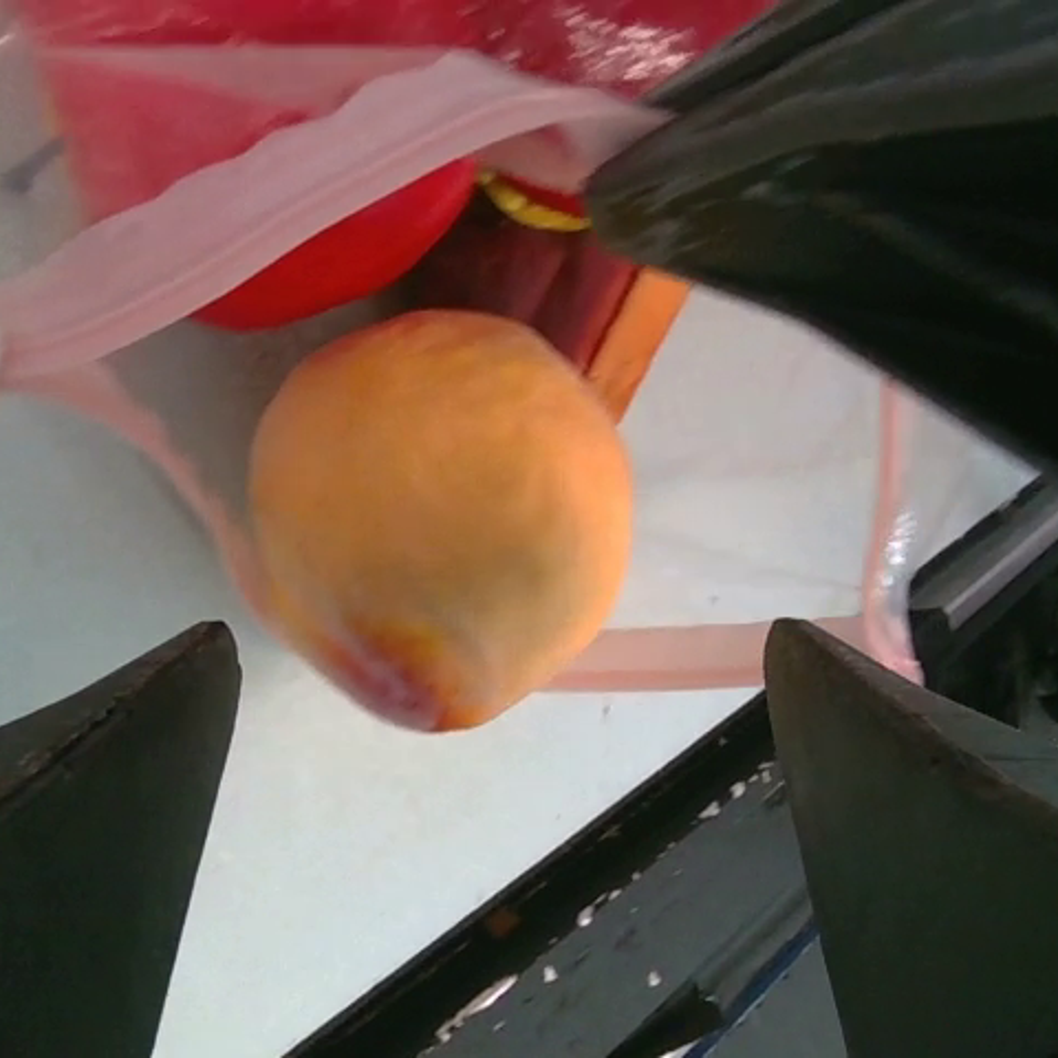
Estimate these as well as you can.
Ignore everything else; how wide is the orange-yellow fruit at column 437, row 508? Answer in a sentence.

The orange-yellow fruit at column 437, row 508 has a width of 7.2cm.

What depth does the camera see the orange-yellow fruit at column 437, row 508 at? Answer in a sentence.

The depth of the orange-yellow fruit at column 437, row 508 is 15.5cm.

